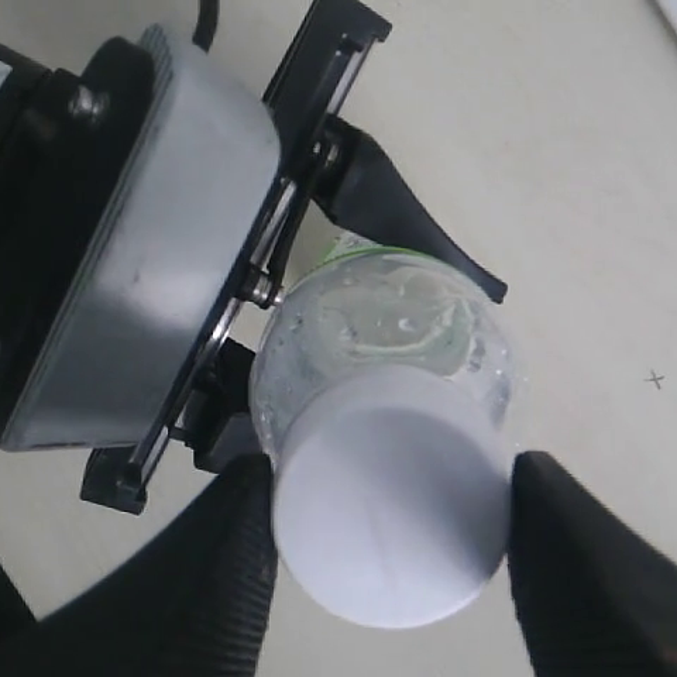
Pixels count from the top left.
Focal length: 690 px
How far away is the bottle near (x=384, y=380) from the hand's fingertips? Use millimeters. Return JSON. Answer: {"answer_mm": 23}
